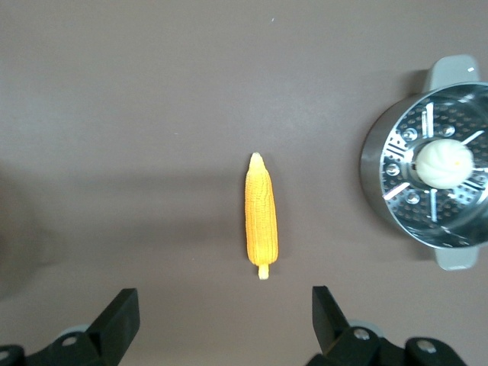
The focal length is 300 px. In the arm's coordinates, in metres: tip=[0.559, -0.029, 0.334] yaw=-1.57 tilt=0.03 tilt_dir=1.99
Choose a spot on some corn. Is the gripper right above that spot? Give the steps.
Corn: at (261, 232)
Going straight down, the gripper lands at: (243, 194)
Gap right in the image: about 0.029 m
Gap up in the image: about -0.053 m
Image right, in the arm's axes = (cos(yaw), sin(yaw)) = (cos(-1.57), sin(-1.57)) = (0.001, -1.000)
Image up, in the arm's axes = (-sin(yaw), cos(yaw)) = (1.000, 0.001)
Move = gap right * image right + gap up * image up = 0.029 * (0.001, -1.000) + (-0.053) * (1.000, 0.001) = (-0.053, -0.029) m
Target = tip + move = (0.559, -0.029) + (-0.053, -0.029) = (0.506, -0.058) m
Length of the move = sqrt((-0.053)^2 + (-0.029)^2) = 0.060 m
Lined up (within 0.02 m)? 0.060 >= 0.02, so no
